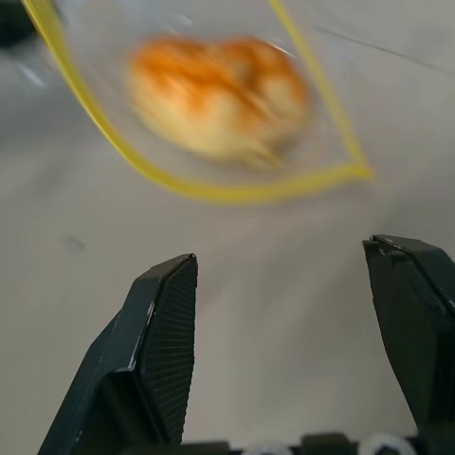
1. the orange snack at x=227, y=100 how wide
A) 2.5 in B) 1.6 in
A
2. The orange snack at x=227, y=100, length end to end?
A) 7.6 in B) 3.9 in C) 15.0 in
B
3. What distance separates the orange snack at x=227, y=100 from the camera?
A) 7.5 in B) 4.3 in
A
